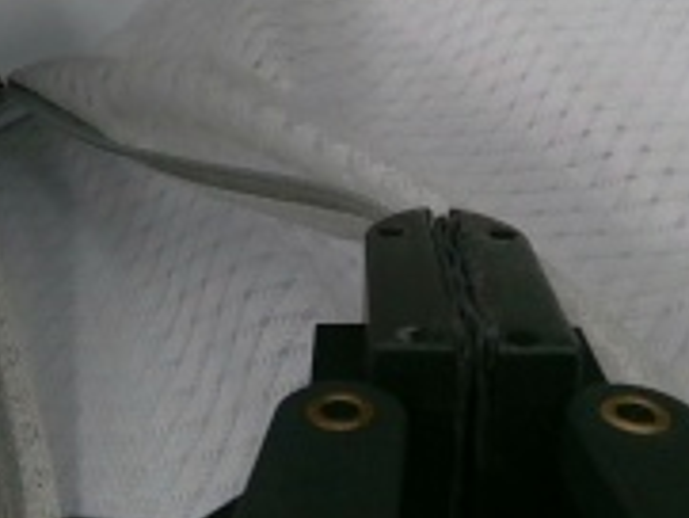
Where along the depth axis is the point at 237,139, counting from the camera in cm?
Approx. 17.9 cm.
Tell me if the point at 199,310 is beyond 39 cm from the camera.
No.
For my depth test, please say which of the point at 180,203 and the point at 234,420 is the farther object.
The point at 180,203.
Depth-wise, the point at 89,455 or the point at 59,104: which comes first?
The point at 89,455.
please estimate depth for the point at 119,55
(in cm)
Approx. 20.1 cm.
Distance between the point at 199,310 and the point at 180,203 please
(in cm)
Approx. 2.7 cm.
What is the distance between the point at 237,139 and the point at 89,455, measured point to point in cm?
Approx. 7.1 cm.
